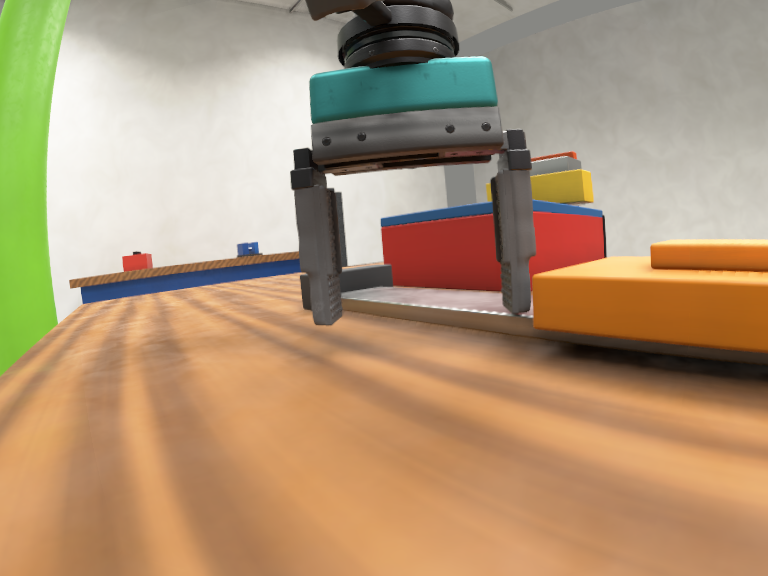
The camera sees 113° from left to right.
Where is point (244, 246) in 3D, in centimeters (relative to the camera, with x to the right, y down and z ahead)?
(-129.5, -38.5, 344.5)

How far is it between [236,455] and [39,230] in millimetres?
1390

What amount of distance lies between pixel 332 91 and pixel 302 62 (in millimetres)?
5240

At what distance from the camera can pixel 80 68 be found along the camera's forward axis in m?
2.772

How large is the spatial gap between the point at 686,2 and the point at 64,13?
664.8 centimetres

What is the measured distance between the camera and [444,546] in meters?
0.064

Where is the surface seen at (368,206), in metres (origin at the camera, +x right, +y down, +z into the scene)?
(-0.211, -1.108, 5.213)

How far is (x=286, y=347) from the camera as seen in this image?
23.4 cm

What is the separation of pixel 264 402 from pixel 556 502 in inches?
4.49

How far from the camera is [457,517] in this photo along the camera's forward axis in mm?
72

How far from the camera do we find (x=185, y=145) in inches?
143.89

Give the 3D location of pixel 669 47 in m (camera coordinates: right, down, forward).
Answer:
(3.997, -3.367, 3.671)

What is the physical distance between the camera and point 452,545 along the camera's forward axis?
6.3cm

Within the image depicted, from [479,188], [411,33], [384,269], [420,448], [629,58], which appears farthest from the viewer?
[479,188]

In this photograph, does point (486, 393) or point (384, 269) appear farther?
point (384, 269)

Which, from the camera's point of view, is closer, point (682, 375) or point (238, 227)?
point (682, 375)

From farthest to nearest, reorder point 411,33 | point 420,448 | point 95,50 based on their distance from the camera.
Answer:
point 95,50, point 411,33, point 420,448

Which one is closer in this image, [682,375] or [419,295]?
[682,375]

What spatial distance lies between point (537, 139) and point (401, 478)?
263.09 inches

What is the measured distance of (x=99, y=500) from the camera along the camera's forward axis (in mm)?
73

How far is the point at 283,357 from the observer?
0.211 m

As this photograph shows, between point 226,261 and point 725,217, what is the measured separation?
225.64 inches

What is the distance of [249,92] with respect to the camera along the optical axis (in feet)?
13.295
